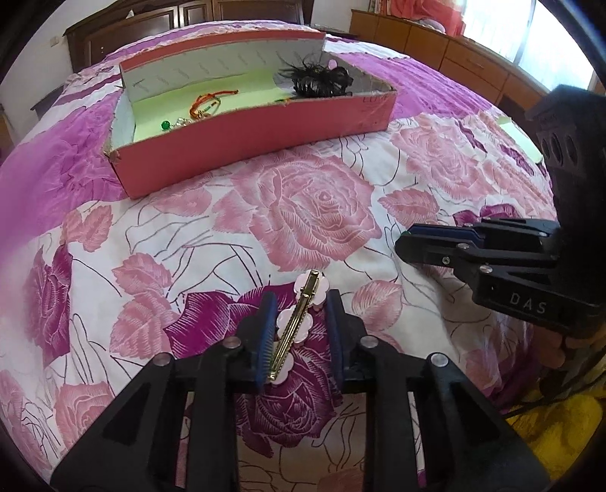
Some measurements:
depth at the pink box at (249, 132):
0.15 meters
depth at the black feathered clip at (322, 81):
0.22 meters
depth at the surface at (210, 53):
0.20 meters
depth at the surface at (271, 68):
0.26 meters
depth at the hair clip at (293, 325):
0.11 meters
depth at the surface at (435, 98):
0.37 meters
